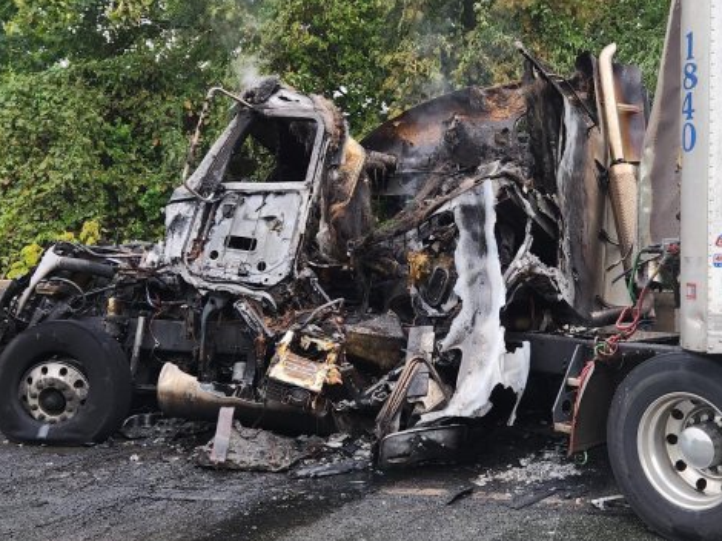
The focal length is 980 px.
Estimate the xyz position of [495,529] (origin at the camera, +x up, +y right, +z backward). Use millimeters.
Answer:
(-1293, 673, -4834)

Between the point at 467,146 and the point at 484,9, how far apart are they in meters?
5.13

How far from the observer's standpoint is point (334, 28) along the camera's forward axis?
40.6 ft

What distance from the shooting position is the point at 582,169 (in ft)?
21.9

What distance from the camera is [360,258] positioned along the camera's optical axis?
7075mm

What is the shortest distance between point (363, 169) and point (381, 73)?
227 inches

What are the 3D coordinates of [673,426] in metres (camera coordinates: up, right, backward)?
(-0.72, 1.45, -4.39)

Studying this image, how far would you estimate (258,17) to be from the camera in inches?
494

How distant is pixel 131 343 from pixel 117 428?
2.02 feet

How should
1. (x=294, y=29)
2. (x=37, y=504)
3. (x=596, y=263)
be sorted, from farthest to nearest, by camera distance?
1. (x=294, y=29)
2. (x=596, y=263)
3. (x=37, y=504)

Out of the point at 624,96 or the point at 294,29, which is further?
the point at 294,29

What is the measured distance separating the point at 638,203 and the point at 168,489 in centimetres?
326

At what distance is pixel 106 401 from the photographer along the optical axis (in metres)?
7.11

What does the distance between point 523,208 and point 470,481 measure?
1936mm

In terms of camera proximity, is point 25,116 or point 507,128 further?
point 25,116

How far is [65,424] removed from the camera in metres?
7.20

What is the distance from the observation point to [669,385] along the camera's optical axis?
431cm

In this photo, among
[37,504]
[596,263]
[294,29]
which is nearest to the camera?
[37,504]

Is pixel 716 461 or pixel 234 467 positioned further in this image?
pixel 234 467

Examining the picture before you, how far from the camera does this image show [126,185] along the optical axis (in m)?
13.9

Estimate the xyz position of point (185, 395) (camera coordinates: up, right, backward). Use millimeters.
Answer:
(-856, -1189, -6844)

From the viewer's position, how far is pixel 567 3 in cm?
1215

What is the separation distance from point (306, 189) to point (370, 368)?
51.6 inches
